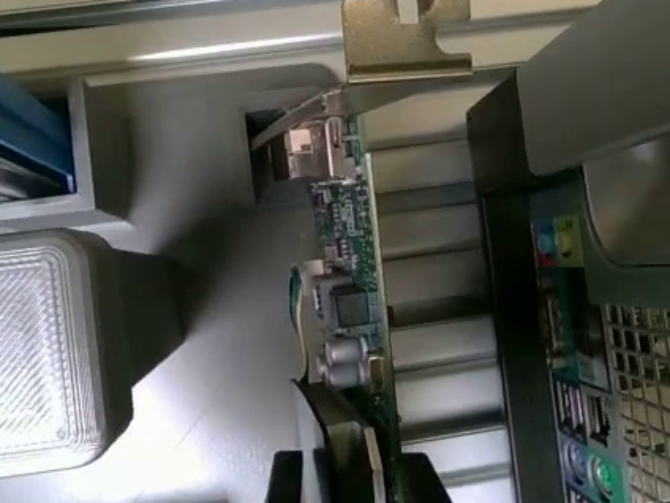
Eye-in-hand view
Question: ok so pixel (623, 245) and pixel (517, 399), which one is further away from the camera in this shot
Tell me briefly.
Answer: Measured from the camera, the farther of pixel (623, 245) and pixel (517, 399) is pixel (517, 399).

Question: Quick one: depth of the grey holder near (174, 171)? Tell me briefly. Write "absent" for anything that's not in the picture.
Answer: In this image, the depth of the grey holder near (174, 171) is roughly 209 mm.

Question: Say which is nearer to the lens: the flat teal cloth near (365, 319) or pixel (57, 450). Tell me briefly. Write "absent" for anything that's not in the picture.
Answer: absent

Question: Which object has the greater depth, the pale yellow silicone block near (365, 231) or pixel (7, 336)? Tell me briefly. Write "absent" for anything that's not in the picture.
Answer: absent

